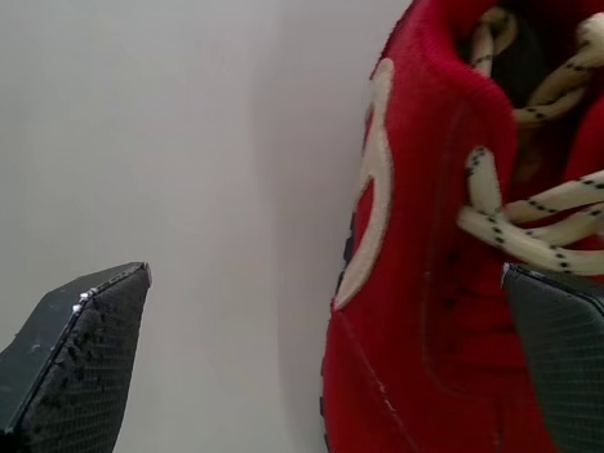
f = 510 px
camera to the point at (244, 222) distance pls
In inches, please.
5.7 in.
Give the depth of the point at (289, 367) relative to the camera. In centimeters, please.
14.0 cm.
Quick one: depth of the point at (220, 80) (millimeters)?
153 mm.
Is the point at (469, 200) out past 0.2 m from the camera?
No.
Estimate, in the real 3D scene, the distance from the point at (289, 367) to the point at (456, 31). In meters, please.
0.094 m.
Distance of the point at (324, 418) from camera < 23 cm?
Yes.
